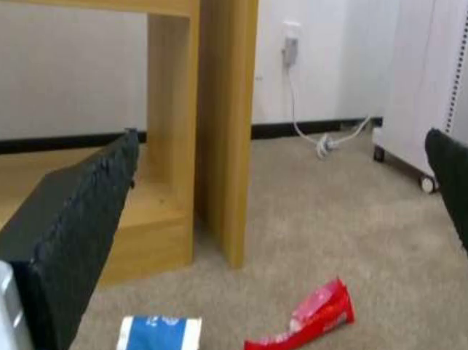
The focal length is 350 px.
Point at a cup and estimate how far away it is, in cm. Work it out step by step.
Pixel: (156, 346)
Edges: (116, 346), (199, 346)
Apparent size = 199 - 116 = 83 px
True size ≈ 12.8 cm
Distance = focal length * true size / apparent size = 350 * 12.8 / 83 = 54.0 cm
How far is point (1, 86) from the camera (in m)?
1.071
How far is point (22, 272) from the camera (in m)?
0.072
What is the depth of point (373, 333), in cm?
71.4
